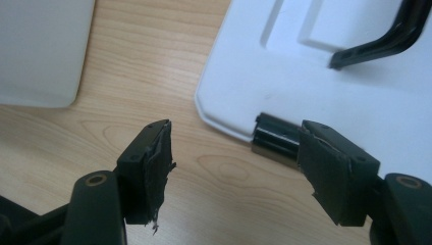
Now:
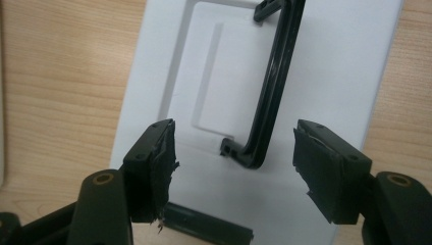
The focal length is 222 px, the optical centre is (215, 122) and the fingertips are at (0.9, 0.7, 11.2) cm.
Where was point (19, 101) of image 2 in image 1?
[106, 25]
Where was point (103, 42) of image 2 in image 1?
out of view
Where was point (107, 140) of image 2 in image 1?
[192, 65]
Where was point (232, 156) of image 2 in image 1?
[355, 59]
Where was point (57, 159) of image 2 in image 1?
[134, 81]
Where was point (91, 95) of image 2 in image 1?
[181, 21]
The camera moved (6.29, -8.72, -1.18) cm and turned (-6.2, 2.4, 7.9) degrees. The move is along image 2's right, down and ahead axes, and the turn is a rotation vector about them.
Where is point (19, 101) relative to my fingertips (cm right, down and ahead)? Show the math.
In image 1: (106, 25)
Lens distortion: small
With the camera's turn undone = (106, 25) rotated by (6.2, -2.4, -7.9) degrees = (73, 10)
Parallax in y = 10 - 101 = -91 px
Pixels from centre = 10 - 122 = -112 px
Depth = (focal length * move down - pixels from centre * move ahead) / parallax = (222 * (-8.72) - (-112) * (-1.18)) / (-91) = (-1935.84 - 132.16) / (-91) = -2068 / (-91) = 22.7 cm
Right of the camera ≈ -20.2 cm
Down from the camera ≈ -2.1 cm
Offset = (right, down, depth) - fingertips = (-20.2, -2.1, 22.7) - (0.9, 0.7, 11.2) = (-21.1, -2.8, 11.5) cm
Would the fingertips close on that exact spot? no
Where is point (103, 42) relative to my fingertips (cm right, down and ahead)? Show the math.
In image 1: out of view, so can't triangulate
Depth by eye ≈ 20.8 cm
Right of the camera = (x - centre x) * depth / focal length = (103 - 215) * 20.8 / 222 = -10.5 cm
Down from the camera = (y - centre y) * depth / focal length = (42 - 122) * 20.8 / 222 = -7.5 cm
Offset = (right, down, depth) - fingertips = (-10.5, -7.5, 20.8) - (0.9, 0.7, 11.2) = (-11.4, -8.2, 9.6) cm
Would the fingertips close on that exact spot? no
